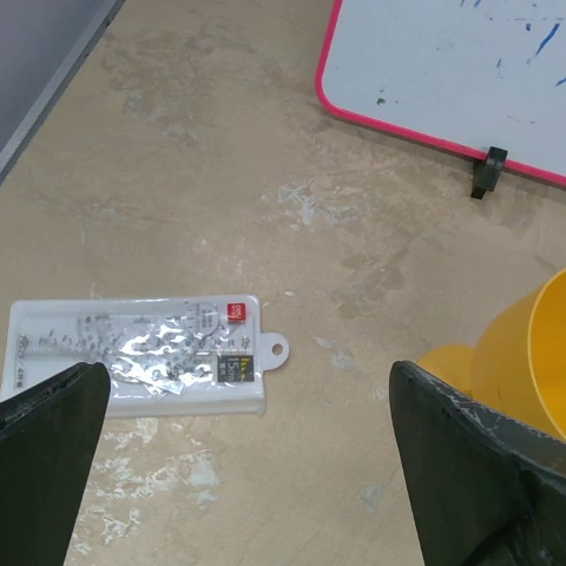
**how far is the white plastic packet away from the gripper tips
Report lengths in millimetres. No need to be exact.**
217 millimetres.

